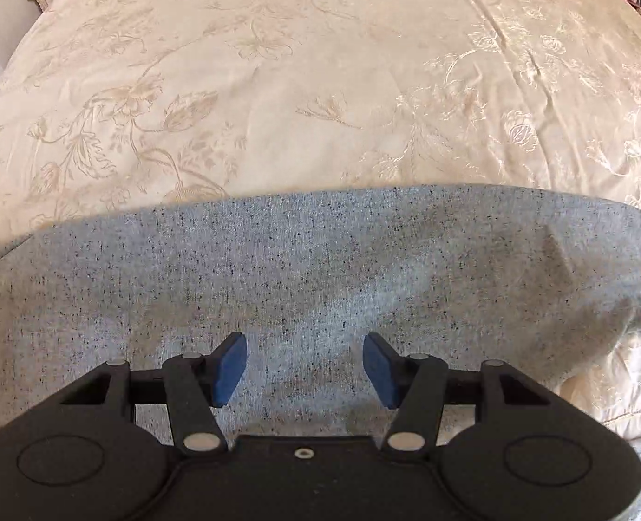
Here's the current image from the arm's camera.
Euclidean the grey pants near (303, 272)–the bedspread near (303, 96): 8 inches
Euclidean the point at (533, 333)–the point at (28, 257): 18 inches
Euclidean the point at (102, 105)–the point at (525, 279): 20 inches
